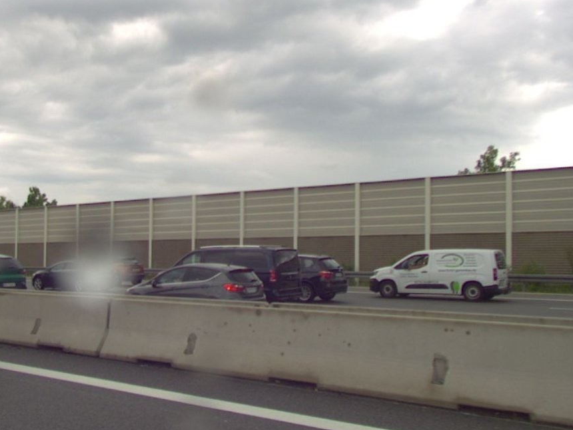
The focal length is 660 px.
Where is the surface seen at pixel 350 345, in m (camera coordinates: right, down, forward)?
(0.64, 1.32, 7.11)

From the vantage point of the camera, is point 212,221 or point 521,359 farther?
point 212,221

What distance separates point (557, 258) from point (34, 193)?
56.9m

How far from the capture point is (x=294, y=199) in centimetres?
4262

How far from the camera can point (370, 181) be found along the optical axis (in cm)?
4020

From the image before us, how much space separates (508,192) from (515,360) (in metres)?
31.7

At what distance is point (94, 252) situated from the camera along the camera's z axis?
50.9m

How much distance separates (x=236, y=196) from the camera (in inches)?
1770

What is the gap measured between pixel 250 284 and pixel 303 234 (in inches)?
1041

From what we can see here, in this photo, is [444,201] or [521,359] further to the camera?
[444,201]

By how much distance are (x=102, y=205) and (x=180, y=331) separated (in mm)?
44791

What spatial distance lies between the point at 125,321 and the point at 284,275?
36.3ft

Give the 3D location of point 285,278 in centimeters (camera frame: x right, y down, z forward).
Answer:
(-8, 179, 1968)

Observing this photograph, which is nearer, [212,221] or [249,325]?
[249,325]

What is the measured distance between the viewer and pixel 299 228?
139 ft

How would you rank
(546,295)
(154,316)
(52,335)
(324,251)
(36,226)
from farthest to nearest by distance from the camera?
(36,226) > (324,251) > (546,295) > (52,335) > (154,316)

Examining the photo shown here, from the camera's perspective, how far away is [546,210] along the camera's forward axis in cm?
3589

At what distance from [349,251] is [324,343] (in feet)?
109

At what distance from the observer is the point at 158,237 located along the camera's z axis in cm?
4797

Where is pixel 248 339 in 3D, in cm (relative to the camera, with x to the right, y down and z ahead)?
(-45, 140, 774)

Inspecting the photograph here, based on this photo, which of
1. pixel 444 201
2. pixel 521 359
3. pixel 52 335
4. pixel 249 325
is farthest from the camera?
pixel 444 201

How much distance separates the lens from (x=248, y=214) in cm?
4430

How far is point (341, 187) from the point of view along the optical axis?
135 ft
